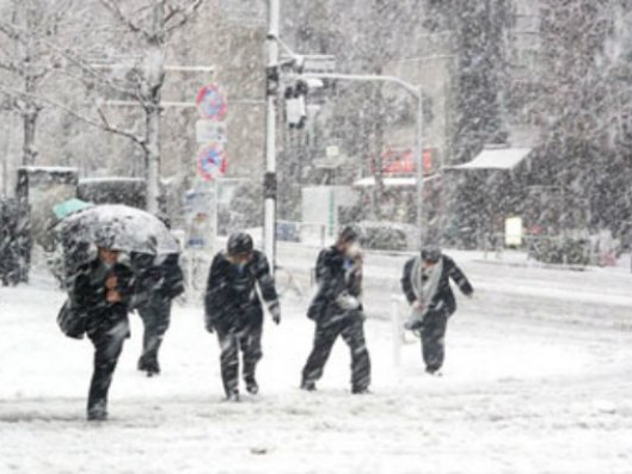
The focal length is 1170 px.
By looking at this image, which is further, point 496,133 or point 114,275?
point 496,133

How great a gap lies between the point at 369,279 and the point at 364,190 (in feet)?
82.3

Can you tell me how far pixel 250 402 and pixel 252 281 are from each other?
114 centimetres

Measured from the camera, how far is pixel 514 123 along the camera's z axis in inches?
1944

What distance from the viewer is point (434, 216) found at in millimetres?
50573

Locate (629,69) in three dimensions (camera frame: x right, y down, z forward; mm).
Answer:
(12094, -6463, 45232)

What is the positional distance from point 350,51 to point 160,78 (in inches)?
1388

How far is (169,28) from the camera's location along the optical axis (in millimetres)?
21245

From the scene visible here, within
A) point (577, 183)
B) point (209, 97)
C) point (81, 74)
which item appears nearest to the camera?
point (209, 97)

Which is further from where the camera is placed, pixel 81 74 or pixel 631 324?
pixel 81 74

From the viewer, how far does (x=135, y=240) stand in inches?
395

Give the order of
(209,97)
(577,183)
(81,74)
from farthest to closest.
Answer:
(577,183) > (81,74) > (209,97)

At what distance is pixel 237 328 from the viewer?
1092cm

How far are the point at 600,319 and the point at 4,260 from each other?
11.9 metres

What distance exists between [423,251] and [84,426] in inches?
201

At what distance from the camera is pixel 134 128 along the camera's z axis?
48.1m

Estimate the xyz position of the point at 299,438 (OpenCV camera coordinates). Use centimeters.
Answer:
(-13, 154, 891)

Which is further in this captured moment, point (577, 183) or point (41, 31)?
point (577, 183)

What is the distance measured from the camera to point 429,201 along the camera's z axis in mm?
50824

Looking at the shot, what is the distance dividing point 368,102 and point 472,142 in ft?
17.4

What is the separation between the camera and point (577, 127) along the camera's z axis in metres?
44.7

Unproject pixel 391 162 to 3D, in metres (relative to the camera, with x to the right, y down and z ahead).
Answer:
(3.36, -3.30, 52.24)

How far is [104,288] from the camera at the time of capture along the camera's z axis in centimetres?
948
